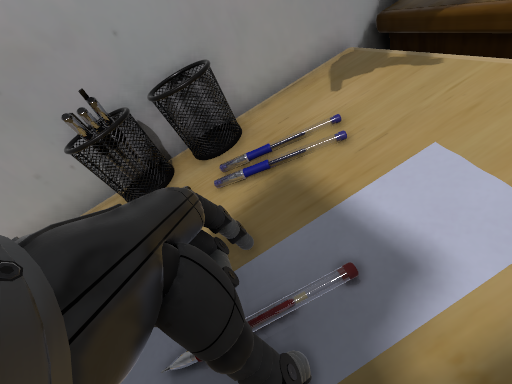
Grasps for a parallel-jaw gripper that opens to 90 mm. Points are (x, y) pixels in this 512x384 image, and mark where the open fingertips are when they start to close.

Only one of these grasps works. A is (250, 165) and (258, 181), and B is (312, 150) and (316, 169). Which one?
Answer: A

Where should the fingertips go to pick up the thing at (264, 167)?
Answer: [[236, 187], [241, 168]]

